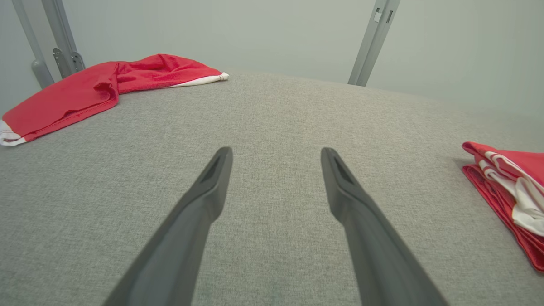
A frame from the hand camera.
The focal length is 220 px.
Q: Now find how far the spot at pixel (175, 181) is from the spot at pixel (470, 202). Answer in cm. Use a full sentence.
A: Measured point to point, the spot at pixel (470, 202) and the spot at pixel (175, 181) are 29.9 centimetres apart.
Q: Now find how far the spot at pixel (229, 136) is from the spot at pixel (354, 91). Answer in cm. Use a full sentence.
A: Measured point to point, the spot at pixel (354, 91) and the spot at pixel (229, 136) are 26.2 centimetres apart.
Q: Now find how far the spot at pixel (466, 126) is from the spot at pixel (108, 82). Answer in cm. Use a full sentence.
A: Measured point to point, the spot at pixel (108, 82) and the spot at pixel (466, 126) are 54.1 centimetres apart.
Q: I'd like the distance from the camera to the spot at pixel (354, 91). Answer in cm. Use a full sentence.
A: Along the camera's viewing axis, the spot at pixel (354, 91) is 40.0 centimetres out.
